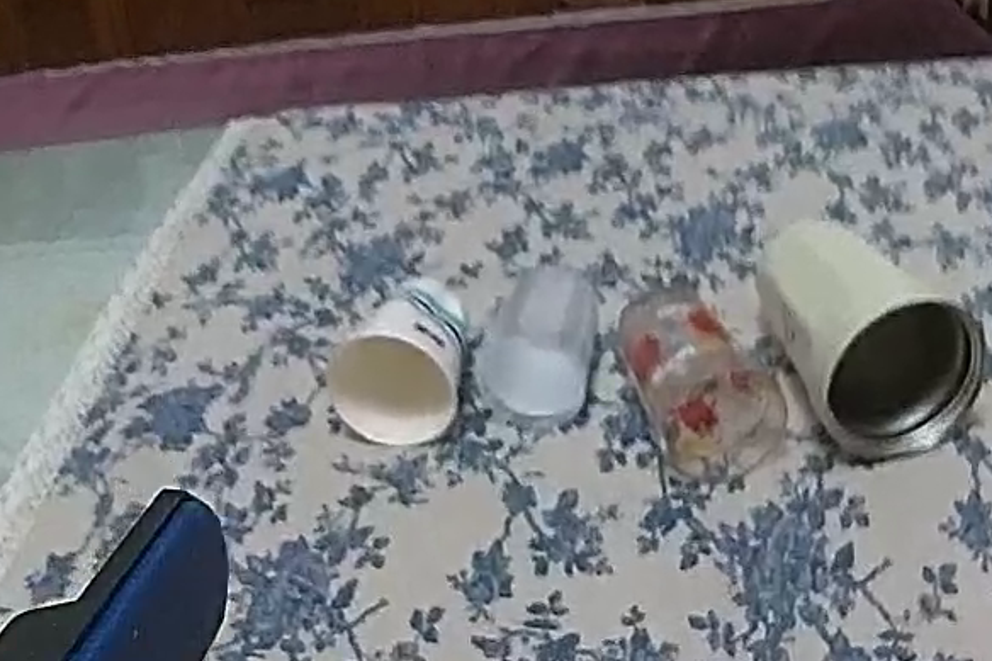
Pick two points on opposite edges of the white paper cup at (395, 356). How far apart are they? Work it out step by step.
True size ≈ 6.9 cm
Opposite edges: (363, 323), (454, 417)
Apparent size = sqrt((454 - 363)^2 + (417 - 323)^2) = 131 px
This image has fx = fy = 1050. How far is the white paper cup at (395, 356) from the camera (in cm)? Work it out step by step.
Depth = focal length * true size / apparent size = 1050 * 6.9 / 131 = 55.3 cm
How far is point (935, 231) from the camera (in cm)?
71.5
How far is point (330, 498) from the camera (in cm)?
51.0
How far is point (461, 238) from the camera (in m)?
0.746
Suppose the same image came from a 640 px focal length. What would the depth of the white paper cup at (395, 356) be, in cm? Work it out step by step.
Depth = focal length * true size / apparent size = 640 * 6.9 / 131 = 33.7 cm
